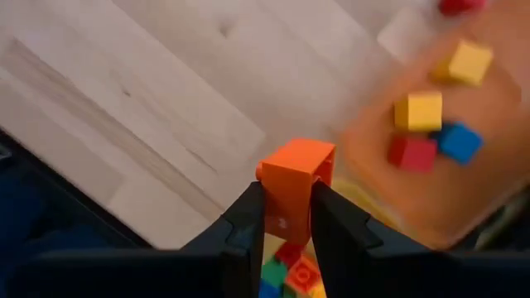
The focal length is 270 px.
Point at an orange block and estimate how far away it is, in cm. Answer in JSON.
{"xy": [299, 165], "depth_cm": 9.6}
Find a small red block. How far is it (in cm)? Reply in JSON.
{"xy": [287, 255], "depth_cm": 28.1}
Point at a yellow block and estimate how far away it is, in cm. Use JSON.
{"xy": [416, 110], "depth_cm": 24.3}
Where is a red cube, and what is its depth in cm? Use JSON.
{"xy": [412, 150], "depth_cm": 24.8}
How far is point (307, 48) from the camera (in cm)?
26.8
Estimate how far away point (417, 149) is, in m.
0.247
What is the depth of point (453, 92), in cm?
26.8
